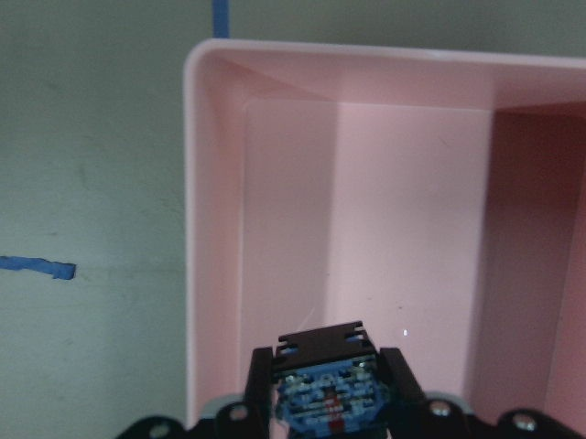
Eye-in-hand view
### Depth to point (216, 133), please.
207 millimeters

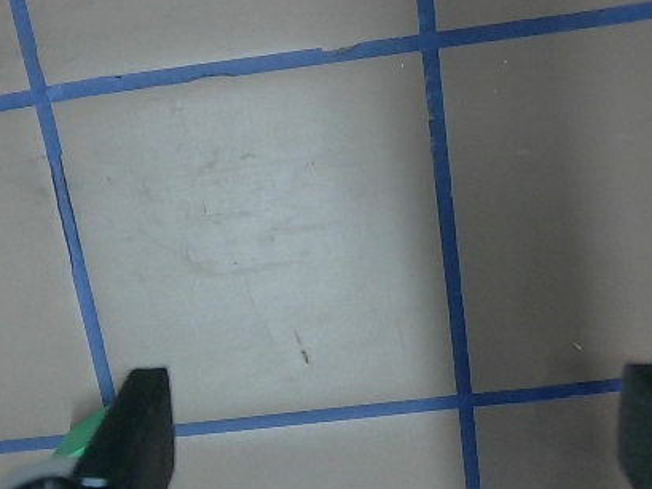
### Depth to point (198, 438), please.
521 millimeters

